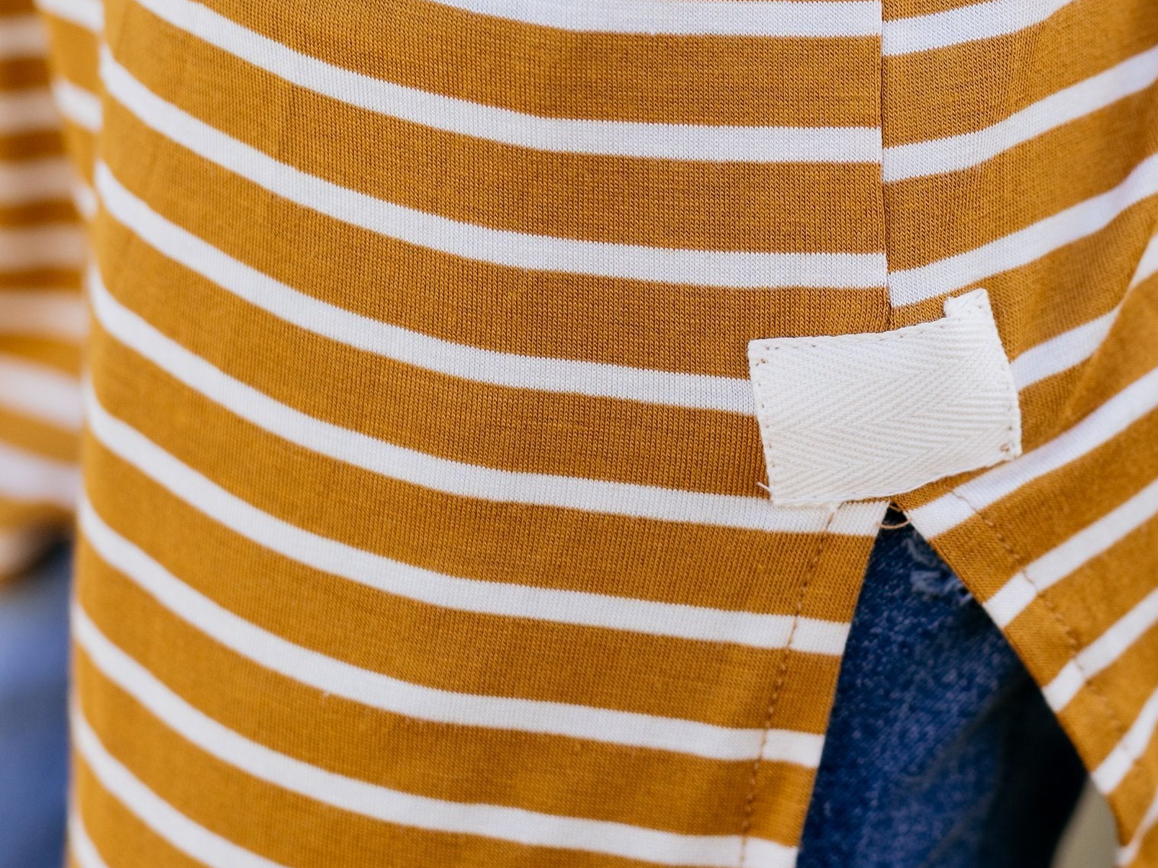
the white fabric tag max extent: 4cm.
